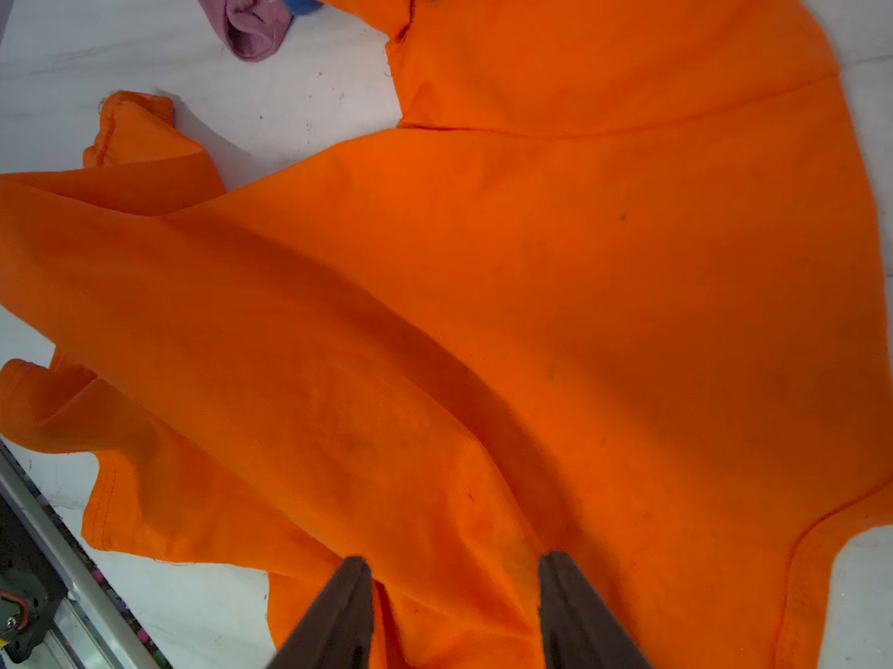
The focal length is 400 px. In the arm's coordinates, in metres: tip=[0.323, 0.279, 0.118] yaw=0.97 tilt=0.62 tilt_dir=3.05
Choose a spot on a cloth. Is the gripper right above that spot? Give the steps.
Cloth: at (524, 332)
Spot straight below the gripper: (514, 490)
Offset right in the picture: about 0.001 m
Offset up in the picture: about 0.064 m
Picture right, in the arm's axes = (cos(yaw), sin(yaw)) = (cos(0.97), sin(0.97)) = (0.565, 0.825)
Picture up, in the arm's axes = (-sin(yaw), cos(yaw)) = (-0.825, 0.565)
Move = offset right * picture right + offset up * picture up = 0.001 * (0.565, 0.825) + 0.064 * (-0.825, 0.565) = (-0.052, 0.037) m
Goal = tip + move = (0.323, 0.279) + (-0.052, 0.037) = (0.271, 0.316) m
Distance to move = sqrt((-0.052)^2 + 0.037^2) = 0.064 m
Lined up (within 0.02 m)? 0.064 >= 0.02, so no
